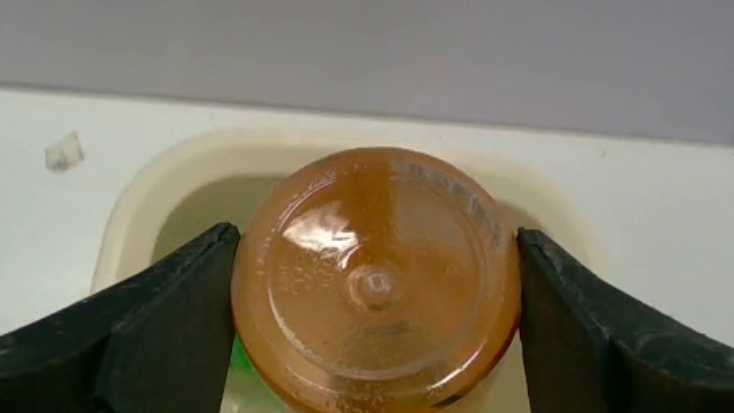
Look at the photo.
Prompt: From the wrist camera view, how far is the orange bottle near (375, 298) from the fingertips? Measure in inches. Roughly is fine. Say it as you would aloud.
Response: One inch

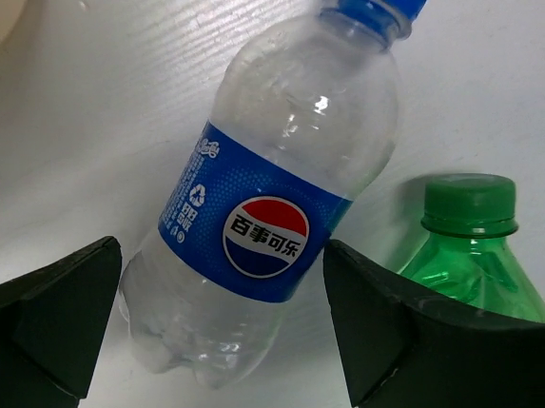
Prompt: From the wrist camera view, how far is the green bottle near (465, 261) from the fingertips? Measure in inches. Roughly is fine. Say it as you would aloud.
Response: Four inches

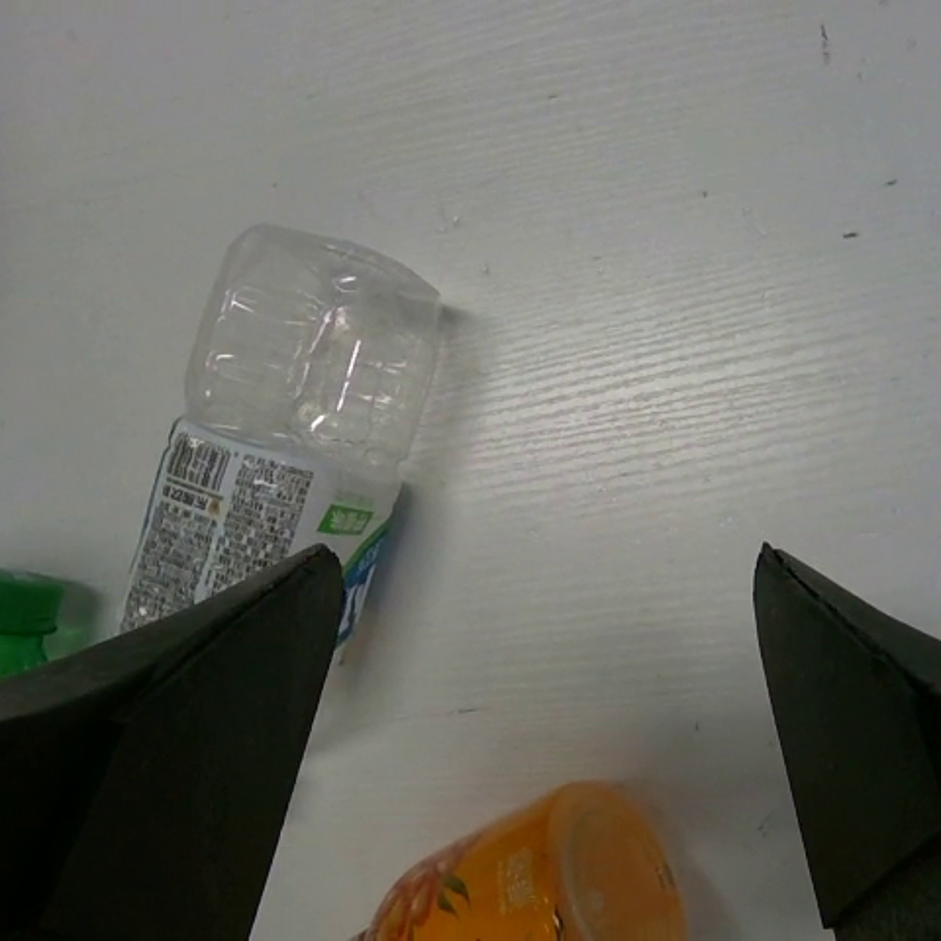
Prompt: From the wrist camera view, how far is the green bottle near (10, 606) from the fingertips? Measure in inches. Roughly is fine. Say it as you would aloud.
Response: Nine inches

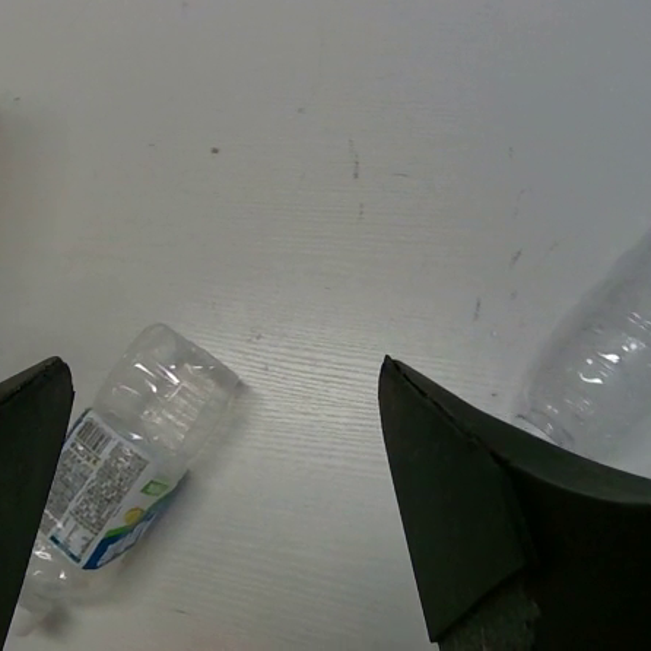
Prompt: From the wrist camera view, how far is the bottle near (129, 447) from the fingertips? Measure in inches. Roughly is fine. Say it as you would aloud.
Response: Eight inches

